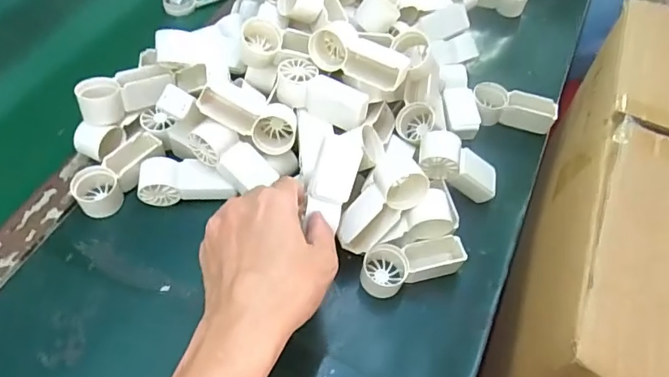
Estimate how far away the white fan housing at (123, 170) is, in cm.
49.7
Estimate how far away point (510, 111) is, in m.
0.56
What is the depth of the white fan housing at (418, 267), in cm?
45.8
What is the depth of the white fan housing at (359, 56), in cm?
48.3
